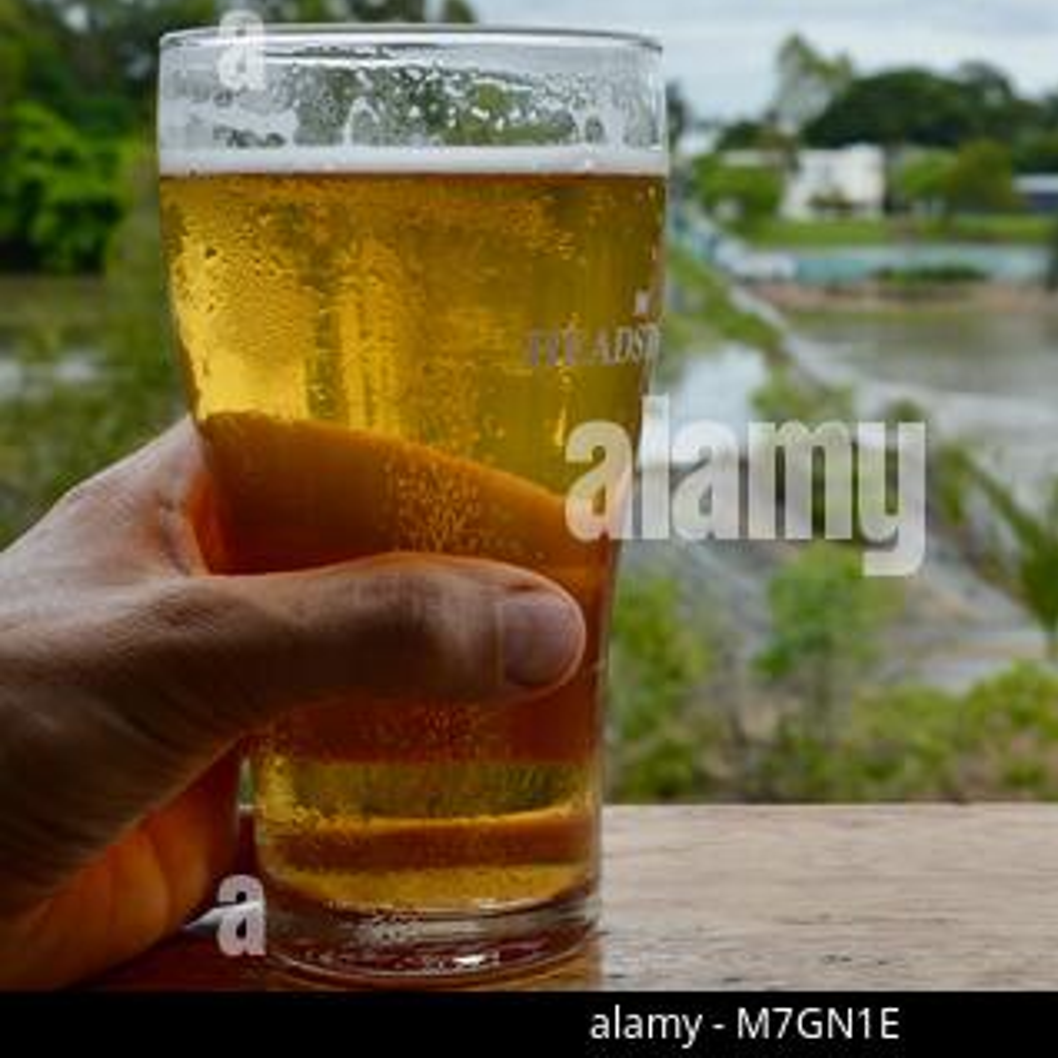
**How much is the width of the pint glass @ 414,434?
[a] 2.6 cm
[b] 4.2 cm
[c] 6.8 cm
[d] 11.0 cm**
[c]

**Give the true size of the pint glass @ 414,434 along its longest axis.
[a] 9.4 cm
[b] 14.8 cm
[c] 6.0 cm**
[b]

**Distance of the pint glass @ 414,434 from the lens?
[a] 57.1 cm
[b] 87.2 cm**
[a]

